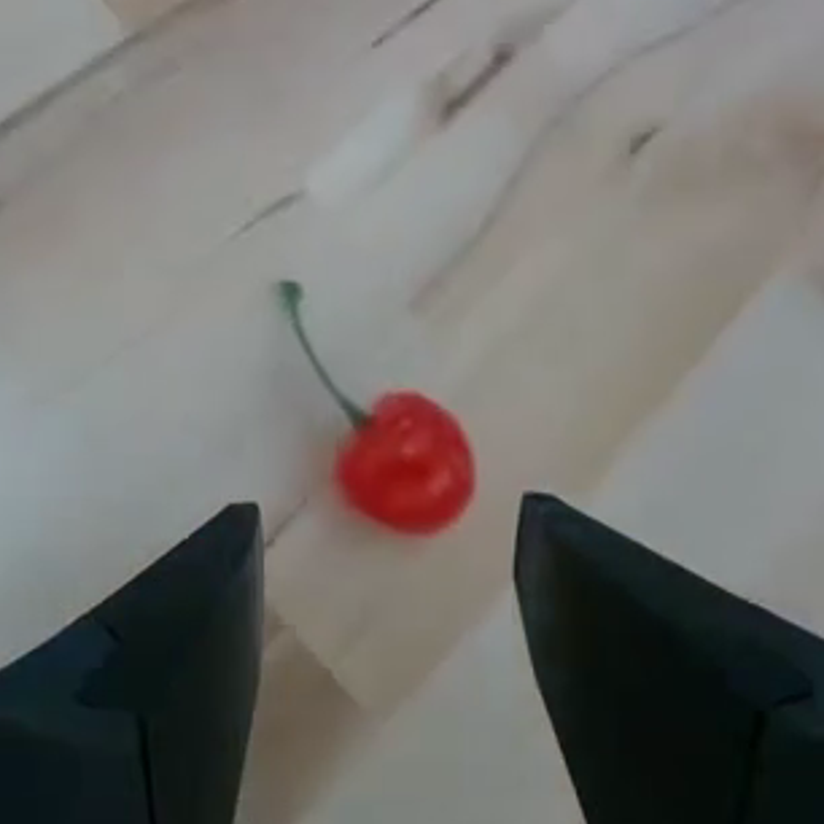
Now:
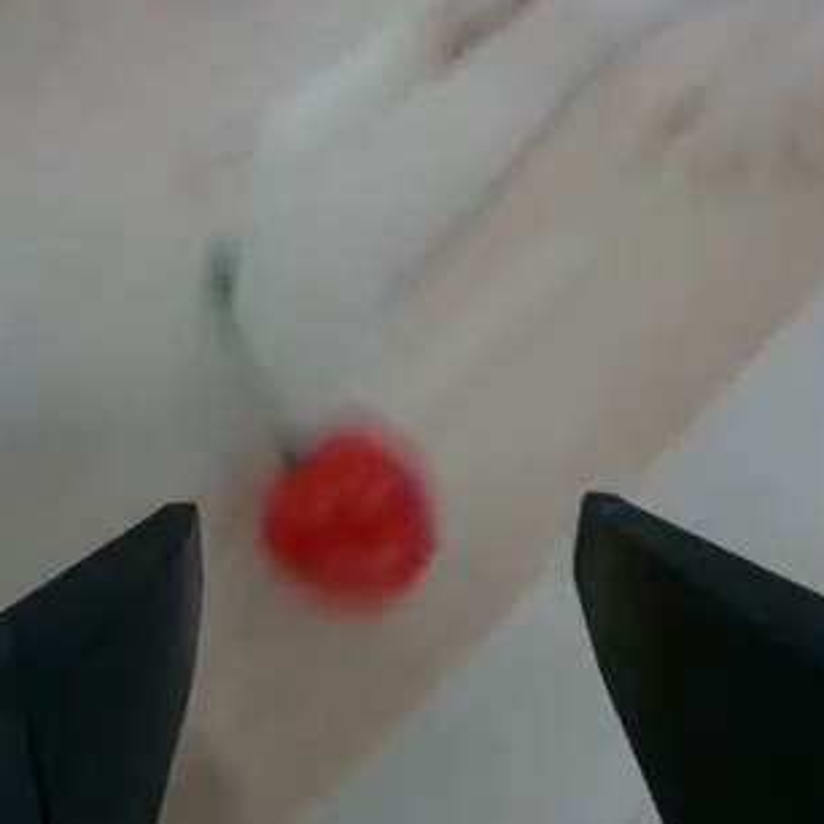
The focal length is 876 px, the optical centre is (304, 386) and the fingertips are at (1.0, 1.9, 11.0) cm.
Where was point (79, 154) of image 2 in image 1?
[173, 220]
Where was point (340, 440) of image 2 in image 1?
[390, 397]
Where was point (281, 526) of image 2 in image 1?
[346, 467]
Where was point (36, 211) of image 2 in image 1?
[146, 264]
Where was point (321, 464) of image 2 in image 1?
[372, 419]
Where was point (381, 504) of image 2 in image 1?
[418, 444]
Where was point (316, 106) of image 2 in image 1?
[344, 164]
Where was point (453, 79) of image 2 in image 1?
[449, 131]
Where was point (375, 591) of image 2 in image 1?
[422, 515]
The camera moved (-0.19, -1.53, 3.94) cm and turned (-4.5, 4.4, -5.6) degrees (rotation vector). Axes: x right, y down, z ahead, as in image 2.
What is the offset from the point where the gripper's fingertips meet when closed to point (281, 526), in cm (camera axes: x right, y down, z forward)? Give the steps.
Same point in image 1: (346, 467)
Lens distortion: small
With the camera's turn undone = (346, 467) rotated by (4.5, -4.4, 5.6) degrees = (274, 398)
Disparity in y = 398 - 526 = -128 px
Pixels from centre = 398 - 386 = 12 px
Depth = (focal length * move down - pixels from centre * move ahead) / disparity = (876 * (-1.53) - 12 * 3.94) / (-128) = (-1340.28 - 47.28) / (-128) = -1387.56 / (-128) = 10.8 cm
Right of the camera = (x - centre x) * depth / focal length = (281 - 304) * 10.8 / 876 = -0.3 cm
Down from the camera = (y - centre y) * depth / focal length = (526 - 386) * 10.8 / 876 = 1.7 cm
Offset = (right, down, depth) - fingertips = (-0.3, 1.7, 10.8) - (1.0, 1.9, 11.0) = (-1.3, -0.2, -0.2) cm
Between the fingers? yes
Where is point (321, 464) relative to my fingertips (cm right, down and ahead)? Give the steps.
Same point in image 1: (372, 419)
Lens distortion: small
With the camera's turn undone = (372, 419) rotated by (4.5, -4.4, 5.6) degrees = (304, 353)
Disparity in y = 353 - 464 = -111 px
Pixels from centre = 353 - 386 = -33 px
Depth = (focal length * move down - pixels from centre * move ahead) / disparity = (876 * (-1.53) - (-33) * 3.94) / (-111) = (-1340.28 - (-130.02)) / (-111) = -1210.26 / (-111) = 10.9 cm
Right of the camera = (x - centre x) * depth / focal length = (321 - 304) * 10.9 / 876 = 0.2 cm
Down from the camera = (y - centre y) * depth / focal length = (464 - 386) * 10.9 / 876 = 1.0 cm
Offset = (right, down, depth) - fingertips = (0.2, 1.0, 10.9) - (1.0, 1.9, 11.0) = (-0.8, -0.9, -0.1) cm
Between the fingers? yes
